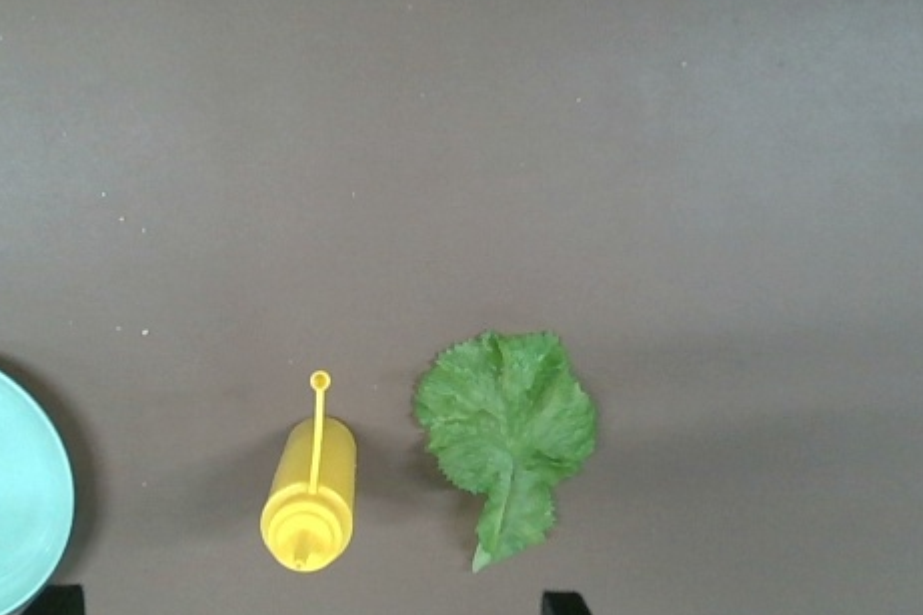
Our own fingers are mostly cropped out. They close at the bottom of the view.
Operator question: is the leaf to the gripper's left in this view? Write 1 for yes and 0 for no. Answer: 0
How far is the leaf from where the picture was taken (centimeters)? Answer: 52.7
